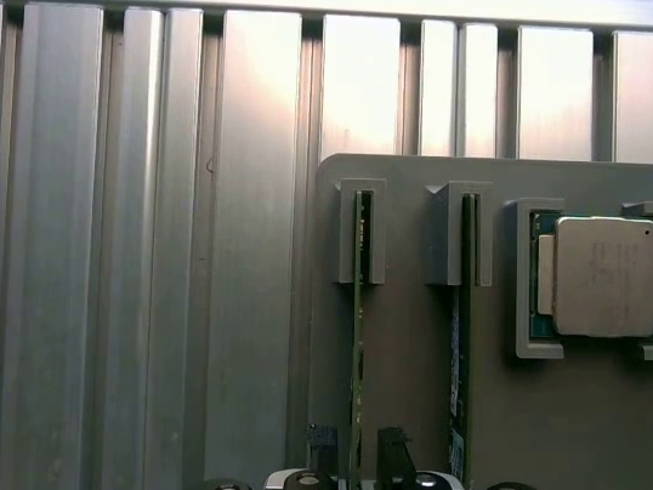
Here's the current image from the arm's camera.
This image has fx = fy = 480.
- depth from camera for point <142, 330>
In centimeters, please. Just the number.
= 18.6
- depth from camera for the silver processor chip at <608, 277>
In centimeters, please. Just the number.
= 16.7
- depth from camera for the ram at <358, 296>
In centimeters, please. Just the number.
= 15.5
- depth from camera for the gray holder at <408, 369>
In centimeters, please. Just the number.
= 17.7
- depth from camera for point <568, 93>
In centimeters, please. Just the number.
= 19.4
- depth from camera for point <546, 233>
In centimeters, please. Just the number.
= 17.1
